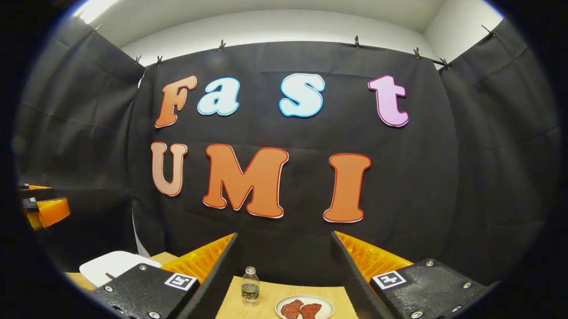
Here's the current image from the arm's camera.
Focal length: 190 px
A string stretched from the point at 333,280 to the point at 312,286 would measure 0.11 m.
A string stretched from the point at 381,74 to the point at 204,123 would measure 0.92 m.
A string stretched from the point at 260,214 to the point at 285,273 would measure 0.36 m.
